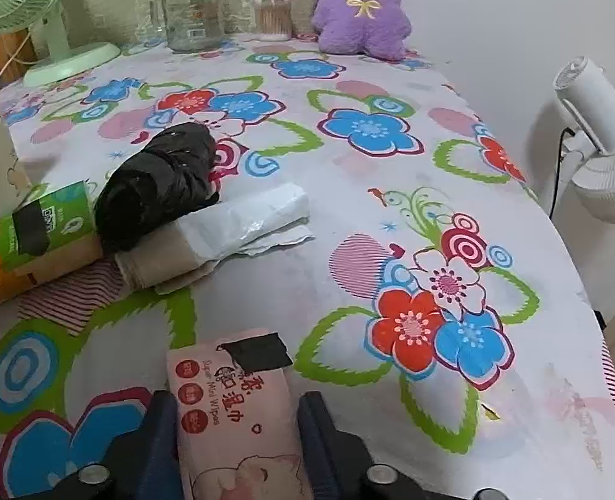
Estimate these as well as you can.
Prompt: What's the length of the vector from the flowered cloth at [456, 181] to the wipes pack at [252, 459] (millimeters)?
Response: 213 mm

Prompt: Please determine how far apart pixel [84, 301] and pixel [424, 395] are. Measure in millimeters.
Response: 150 mm

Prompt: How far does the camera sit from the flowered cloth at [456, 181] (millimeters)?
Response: 241 mm

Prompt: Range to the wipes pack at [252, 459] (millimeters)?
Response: 100 mm

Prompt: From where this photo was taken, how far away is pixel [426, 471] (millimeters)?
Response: 109 mm

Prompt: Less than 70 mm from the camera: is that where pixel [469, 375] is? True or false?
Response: false

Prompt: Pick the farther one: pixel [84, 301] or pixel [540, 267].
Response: pixel [540, 267]

